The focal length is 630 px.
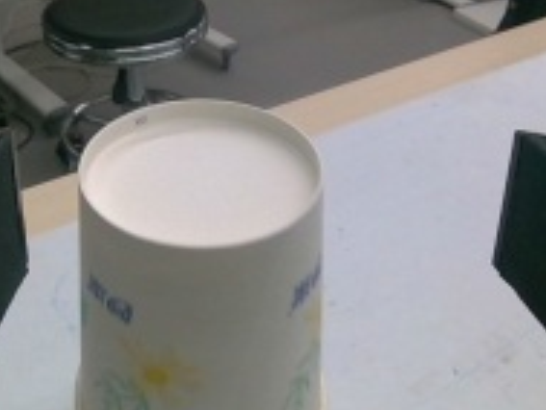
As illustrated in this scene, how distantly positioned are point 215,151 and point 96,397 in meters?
0.068

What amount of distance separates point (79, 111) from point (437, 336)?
4.434 feet

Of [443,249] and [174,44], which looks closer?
[443,249]

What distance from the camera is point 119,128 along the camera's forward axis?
14.2 centimetres

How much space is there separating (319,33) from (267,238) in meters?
2.073

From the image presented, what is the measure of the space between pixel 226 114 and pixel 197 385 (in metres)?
0.062

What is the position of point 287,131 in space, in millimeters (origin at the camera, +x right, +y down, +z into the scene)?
(3, -17, 144)

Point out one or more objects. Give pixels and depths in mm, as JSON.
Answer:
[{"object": "top cup", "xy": [200, 246], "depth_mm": 119}]

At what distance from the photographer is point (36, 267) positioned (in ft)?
1.186

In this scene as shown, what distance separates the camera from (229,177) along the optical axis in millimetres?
137

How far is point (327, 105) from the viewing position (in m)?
0.556

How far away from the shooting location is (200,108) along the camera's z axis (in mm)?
150

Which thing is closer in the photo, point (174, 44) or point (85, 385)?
point (85, 385)

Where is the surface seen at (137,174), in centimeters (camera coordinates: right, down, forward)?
(-3.0, -0.7, 13.5)

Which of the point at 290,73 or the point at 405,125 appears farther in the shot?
the point at 290,73

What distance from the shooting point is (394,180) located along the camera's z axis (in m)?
0.450

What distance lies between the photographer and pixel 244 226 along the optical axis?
0.409 feet

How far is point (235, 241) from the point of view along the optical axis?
4.78 inches
